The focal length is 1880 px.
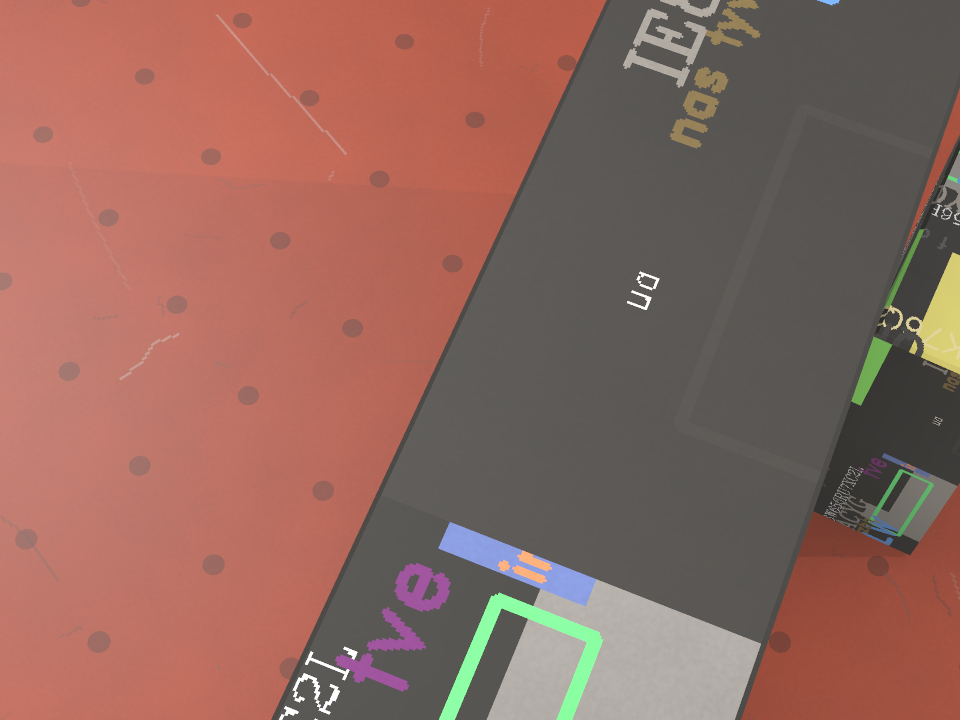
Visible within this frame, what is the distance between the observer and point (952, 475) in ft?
1.261

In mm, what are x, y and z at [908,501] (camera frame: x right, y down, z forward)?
(91, 30, 402)

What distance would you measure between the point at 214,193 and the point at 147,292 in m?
0.031

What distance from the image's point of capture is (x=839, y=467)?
1.324 feet

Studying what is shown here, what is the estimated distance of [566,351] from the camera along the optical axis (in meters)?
0.264

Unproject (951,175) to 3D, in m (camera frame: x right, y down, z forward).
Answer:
(0.093, -0.036, 0.371)

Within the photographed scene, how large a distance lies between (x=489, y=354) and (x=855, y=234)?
0.057m

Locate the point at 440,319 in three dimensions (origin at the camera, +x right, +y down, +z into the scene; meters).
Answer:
(-0.009, -0.010, 0.445)

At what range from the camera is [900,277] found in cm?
36.1

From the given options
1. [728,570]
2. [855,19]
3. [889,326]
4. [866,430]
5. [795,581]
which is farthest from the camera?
[795,581]

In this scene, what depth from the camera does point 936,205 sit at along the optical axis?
368 mm

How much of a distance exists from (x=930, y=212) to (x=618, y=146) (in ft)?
0.363

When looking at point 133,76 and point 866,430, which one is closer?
point 866,430

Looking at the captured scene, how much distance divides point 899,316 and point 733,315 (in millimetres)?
99

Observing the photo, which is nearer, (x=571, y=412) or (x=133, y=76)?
(x=571, y=412)

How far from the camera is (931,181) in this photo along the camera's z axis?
46.9 centimetres

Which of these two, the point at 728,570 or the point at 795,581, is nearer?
the point at 728,570

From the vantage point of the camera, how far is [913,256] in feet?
1.189

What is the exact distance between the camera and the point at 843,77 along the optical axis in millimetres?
287

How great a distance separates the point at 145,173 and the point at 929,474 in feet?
0.659

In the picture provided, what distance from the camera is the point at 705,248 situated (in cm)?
27.2

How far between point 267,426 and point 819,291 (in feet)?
0.622

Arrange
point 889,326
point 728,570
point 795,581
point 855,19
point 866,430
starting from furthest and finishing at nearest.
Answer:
1. point 795,581
2. point 866,430
3. point 889,326
4. point 855,19
5. point 728,570
